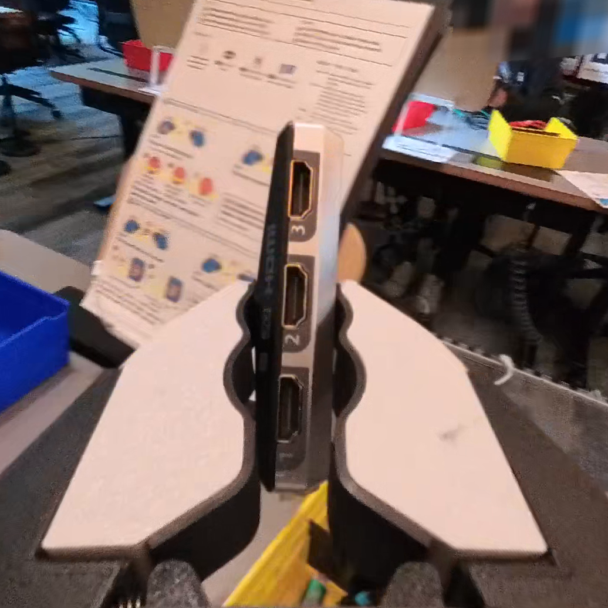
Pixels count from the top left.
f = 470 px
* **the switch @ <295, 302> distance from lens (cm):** 12
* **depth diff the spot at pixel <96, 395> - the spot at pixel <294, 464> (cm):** -3
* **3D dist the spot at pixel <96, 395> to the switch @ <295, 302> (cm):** 5
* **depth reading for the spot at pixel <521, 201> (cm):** 156
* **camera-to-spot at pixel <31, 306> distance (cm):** 65
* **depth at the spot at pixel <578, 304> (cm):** 220
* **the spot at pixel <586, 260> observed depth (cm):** 246
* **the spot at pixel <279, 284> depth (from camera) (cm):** 11
